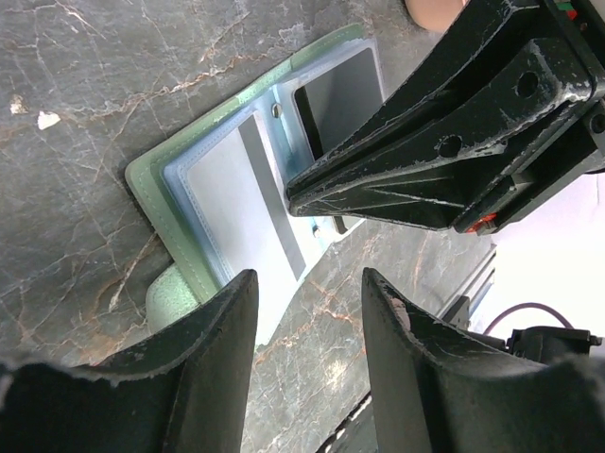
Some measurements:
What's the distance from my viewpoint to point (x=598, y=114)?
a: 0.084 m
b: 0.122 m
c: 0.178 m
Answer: b: 0.122 m
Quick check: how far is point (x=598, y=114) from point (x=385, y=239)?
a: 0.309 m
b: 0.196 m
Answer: b: 0.196 m
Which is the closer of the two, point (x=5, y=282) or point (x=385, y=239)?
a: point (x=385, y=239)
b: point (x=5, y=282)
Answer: b: point (x=5, y=282)
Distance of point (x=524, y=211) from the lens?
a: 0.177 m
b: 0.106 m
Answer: a: 0.177 m
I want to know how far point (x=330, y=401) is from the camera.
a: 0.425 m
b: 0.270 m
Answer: b: 0.270 m
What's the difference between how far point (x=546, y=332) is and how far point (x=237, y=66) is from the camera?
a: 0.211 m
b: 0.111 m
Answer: a: 0.211 m
